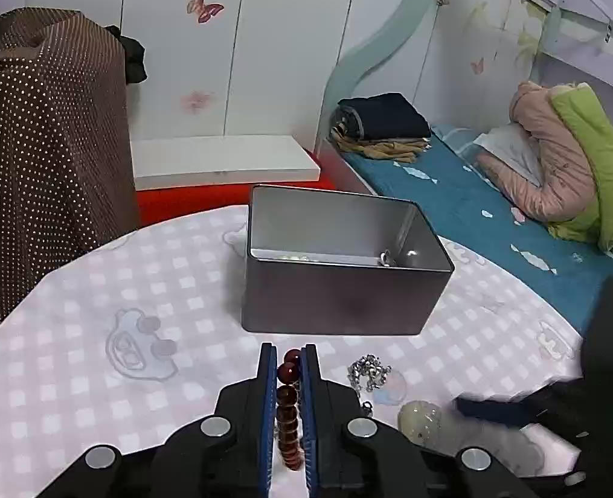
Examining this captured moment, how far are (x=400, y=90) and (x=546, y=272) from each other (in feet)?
3.087

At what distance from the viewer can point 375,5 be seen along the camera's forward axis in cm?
117.2

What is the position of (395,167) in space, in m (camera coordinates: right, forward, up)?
(0.309, 1.233, 0.281)

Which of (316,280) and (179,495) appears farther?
(316,280)

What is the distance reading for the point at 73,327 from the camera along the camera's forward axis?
0.745 ft

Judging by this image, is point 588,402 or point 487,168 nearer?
point 588,402

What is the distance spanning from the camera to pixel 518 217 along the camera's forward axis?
3.786 feet

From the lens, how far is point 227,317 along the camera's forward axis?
265 millimetres

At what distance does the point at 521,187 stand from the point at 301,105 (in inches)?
34.85

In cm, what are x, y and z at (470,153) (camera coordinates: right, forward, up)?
(69.6, 142.6, 40.5)

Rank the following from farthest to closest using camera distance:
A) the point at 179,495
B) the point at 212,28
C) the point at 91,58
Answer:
the point at 212,28, the point at 91,58, the point at 179,495

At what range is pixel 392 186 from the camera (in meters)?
1.115

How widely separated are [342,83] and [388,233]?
3.848ft

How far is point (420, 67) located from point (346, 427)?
5.296ft

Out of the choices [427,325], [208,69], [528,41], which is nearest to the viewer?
[427,325]

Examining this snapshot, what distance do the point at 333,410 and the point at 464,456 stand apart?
0.035 m

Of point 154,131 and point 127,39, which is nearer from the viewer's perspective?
point 127,39

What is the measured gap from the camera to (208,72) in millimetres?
1161

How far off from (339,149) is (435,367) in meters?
1.146

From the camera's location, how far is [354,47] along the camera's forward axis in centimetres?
126.4

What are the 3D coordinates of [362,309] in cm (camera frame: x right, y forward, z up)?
(3.9, 25.5, -4.2)

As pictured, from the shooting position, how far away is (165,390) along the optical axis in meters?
0.208

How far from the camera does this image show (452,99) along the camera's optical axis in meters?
1.530
